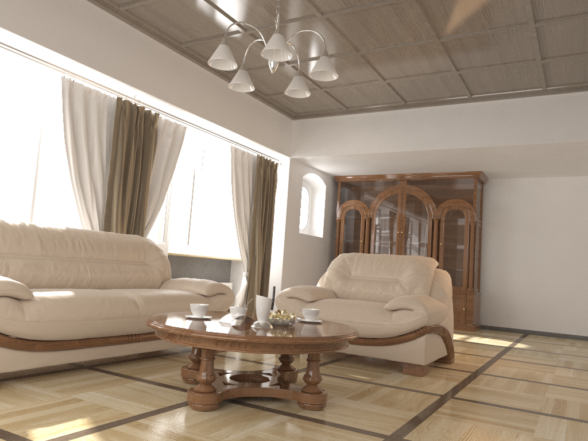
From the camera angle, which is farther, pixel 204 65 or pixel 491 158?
pixel 491 158

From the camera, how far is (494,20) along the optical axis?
14.1 ft

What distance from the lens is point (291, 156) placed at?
24.1ft

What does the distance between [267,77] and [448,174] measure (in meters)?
3.24

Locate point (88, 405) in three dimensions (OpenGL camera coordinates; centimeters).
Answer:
(-96, -86, -238)

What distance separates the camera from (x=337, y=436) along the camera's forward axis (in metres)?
2.18

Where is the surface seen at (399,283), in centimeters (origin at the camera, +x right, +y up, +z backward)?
(90, -54, -434)

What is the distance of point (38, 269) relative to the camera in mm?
3248

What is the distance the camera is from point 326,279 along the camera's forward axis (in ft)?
15.3

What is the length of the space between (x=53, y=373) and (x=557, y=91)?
18.4 feet

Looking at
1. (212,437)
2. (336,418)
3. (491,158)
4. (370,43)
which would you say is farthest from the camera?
(491,158)

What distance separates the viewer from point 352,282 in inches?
178

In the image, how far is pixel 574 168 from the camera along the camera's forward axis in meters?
6.83

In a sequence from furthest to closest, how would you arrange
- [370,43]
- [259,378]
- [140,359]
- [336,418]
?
1. [370,43]
2. [140,359]
3. [259,378]
4. [336,418]

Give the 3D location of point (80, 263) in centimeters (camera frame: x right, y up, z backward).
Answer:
(-150, -30, -357)

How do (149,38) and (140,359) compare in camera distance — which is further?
(149,38)

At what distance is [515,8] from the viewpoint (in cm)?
409

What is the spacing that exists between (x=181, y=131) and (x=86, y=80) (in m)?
1.31

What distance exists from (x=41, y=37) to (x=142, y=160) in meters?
1.45

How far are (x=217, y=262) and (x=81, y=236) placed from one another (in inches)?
146

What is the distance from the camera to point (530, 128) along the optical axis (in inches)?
229

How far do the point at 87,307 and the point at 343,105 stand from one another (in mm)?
4647

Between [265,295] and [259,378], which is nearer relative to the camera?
[259,378]
